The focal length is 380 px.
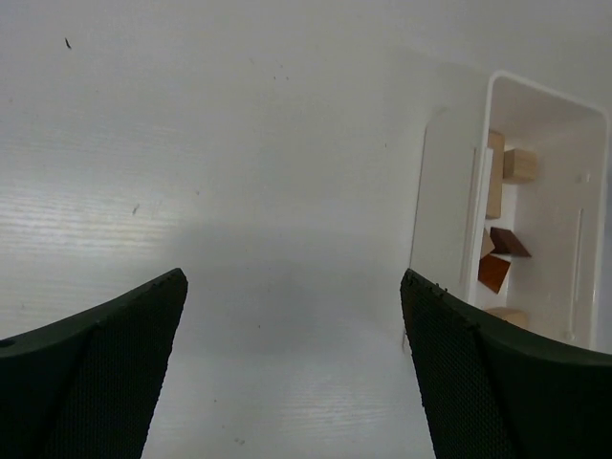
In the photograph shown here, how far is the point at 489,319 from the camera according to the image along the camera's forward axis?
94mm

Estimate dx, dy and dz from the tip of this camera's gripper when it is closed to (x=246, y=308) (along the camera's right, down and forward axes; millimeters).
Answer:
(-45, 48, 172)

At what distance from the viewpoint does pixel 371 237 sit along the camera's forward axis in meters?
0.36

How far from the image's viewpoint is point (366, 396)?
35.5 cm

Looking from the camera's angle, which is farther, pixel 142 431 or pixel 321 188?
pixel 321 188

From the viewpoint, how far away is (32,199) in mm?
274

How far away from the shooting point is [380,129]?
1.203ft

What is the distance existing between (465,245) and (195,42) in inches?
10.95

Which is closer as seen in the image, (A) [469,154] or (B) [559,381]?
(B) [559,381]

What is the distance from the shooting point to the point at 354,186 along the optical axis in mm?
356

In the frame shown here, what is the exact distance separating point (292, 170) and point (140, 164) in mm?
126

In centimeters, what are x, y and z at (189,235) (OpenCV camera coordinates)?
(-9.5, 0.2, 30.8)

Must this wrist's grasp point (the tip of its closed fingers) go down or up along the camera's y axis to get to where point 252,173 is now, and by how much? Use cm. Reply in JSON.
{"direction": "up", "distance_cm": 6.8}

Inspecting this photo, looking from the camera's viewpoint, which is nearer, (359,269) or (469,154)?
(469,154)

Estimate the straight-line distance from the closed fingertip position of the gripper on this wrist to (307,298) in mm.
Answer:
194

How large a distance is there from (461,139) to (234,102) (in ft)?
0.65

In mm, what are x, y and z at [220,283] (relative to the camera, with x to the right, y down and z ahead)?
(-72, 42, 315)

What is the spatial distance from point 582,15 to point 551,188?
254 mm

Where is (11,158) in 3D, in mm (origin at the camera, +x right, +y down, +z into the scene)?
(-214, -54, 270)

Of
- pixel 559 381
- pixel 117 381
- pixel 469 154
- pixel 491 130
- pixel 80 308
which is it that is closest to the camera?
pixel 559 381

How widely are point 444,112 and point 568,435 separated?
0.35m

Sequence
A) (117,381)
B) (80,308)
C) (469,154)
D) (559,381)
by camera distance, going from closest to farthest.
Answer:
1. (559,381)
2. (117,381)
3. (80,308)
4. (469,154)

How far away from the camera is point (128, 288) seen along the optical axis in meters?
0.29

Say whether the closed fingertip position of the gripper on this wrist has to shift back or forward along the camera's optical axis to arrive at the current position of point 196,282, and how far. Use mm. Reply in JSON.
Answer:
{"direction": "forward", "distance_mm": 159}

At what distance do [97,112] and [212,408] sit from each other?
0.26m

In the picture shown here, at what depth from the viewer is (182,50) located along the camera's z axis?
31.0 centimetres

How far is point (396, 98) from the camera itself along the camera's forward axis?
0.37m
